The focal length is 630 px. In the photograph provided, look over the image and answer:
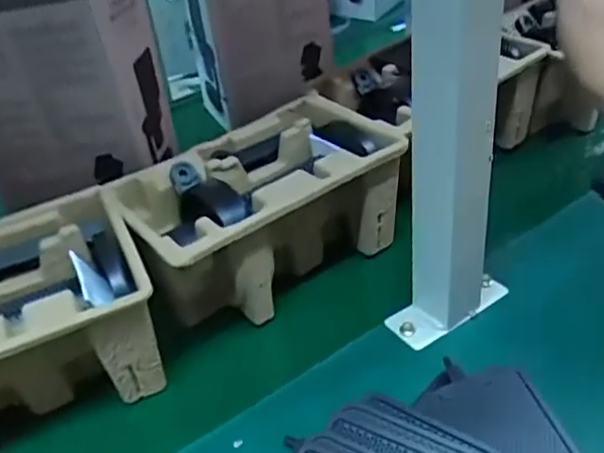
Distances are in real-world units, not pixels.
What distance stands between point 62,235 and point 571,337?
1.263 ft

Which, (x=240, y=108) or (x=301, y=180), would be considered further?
(x=240, y=108)

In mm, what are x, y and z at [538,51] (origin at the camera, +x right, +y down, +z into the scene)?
(233, -173, 621)

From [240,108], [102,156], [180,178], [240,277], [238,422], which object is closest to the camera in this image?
[238,422]

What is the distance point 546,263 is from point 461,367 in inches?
4.97

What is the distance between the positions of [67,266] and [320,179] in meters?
0.20

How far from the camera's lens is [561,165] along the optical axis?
0.69 m

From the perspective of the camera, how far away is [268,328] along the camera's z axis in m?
0.53

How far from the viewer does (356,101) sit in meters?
0.62

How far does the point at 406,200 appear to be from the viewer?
1.867 ft

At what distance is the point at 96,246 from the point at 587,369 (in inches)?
14.72

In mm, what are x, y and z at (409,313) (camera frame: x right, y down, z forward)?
(83, 68, 489)

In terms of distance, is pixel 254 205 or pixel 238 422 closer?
pixel 238 422

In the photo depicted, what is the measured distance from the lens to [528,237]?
1.728 ft

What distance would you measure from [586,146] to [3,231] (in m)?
0.59

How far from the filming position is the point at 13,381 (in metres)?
0.44

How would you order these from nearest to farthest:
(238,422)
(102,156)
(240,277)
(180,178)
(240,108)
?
(238,422), (240,277), (180,178), (102,156), (240,108)

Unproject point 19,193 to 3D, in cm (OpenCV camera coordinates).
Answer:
(-27.2, -3.2, 60.8)

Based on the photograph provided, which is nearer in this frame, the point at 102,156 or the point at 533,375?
the point at 533,375

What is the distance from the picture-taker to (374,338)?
491 mm

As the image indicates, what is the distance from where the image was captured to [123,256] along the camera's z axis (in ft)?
1.46

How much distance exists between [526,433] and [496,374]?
0.04 meters

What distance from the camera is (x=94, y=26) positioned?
0.53 meters
